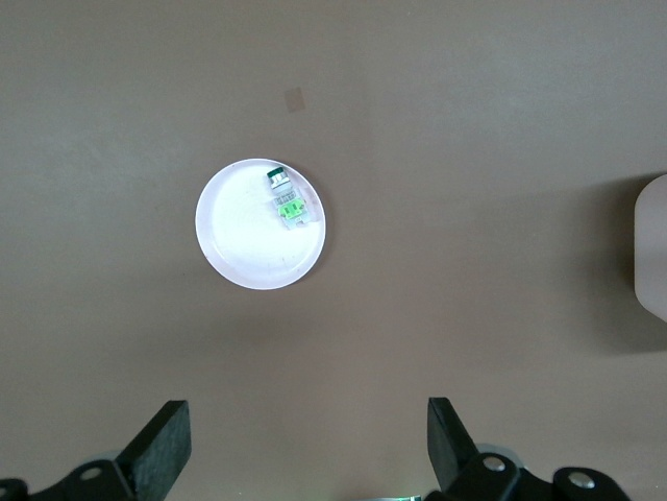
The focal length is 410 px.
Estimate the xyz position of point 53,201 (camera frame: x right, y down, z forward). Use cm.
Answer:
(-42.3, -7.9, 59.7)

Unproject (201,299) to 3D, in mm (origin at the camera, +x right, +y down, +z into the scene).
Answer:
(-206, 67, 614)

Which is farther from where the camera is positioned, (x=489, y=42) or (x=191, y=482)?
(x=191, y=482)

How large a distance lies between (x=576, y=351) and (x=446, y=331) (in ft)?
0.64

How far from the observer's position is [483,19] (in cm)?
51.3

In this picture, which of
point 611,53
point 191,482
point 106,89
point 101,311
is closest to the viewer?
point 611,53

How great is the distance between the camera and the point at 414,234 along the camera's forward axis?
1.881 feet

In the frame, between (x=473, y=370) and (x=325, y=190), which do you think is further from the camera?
(x=473, y=370)

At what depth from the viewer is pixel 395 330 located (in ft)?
1.98

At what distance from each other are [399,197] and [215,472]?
1.786 ft

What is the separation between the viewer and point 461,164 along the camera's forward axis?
0.55 meters

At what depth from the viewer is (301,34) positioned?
53.0cm

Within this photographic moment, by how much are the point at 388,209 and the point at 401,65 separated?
190 millimetres

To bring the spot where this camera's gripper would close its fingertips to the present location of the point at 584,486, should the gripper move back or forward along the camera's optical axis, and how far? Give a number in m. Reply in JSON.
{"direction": "back", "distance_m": 0.072}

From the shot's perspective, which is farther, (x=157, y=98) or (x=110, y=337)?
(x=110, y=337)

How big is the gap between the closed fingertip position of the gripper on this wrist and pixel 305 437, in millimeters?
541

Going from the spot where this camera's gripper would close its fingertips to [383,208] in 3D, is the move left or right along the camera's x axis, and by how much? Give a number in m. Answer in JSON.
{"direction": "right", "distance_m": 0.075}

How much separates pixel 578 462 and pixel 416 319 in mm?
351

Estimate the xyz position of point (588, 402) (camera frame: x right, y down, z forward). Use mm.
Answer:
(382, 223, 608)

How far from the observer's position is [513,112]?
53.3cm

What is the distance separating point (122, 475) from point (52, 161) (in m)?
0.63

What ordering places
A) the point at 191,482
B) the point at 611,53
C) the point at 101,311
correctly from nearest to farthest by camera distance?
the point at 611,53
the point at 101,311
the point at 191,482

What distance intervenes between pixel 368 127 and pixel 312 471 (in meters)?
0.55

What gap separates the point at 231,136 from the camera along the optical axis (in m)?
0.56

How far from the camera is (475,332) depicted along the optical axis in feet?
1.96

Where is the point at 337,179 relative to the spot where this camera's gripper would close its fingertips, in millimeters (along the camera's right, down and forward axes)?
(11, -168, 400)

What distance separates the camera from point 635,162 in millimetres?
535
